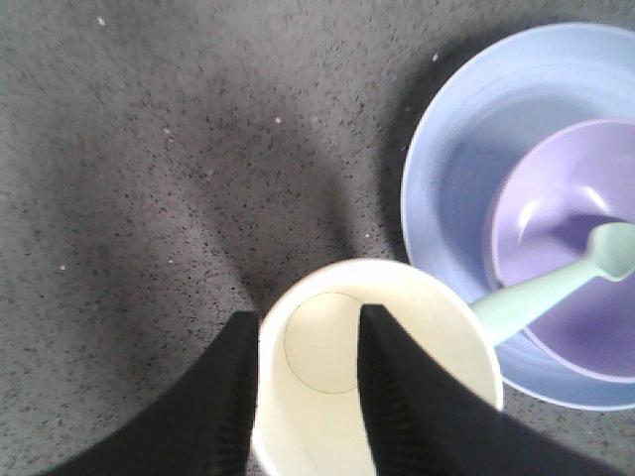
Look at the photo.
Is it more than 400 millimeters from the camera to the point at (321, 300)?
no

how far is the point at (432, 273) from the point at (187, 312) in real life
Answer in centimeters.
My estimate is 14.7 centimeters.

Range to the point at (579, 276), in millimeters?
It's roughly 250 millimeters from the lens.

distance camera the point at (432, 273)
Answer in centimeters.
That's 28.6 centimeters.

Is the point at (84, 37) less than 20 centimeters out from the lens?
no

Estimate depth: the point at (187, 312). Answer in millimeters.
Maybe 295 millimeters.

